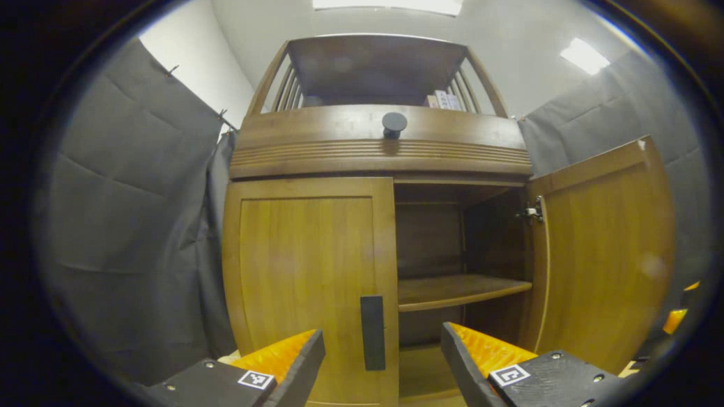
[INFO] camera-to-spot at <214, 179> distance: 27 in.
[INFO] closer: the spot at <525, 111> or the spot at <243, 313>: The spot at <243, 313>.
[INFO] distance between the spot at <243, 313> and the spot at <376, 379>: 7 in.
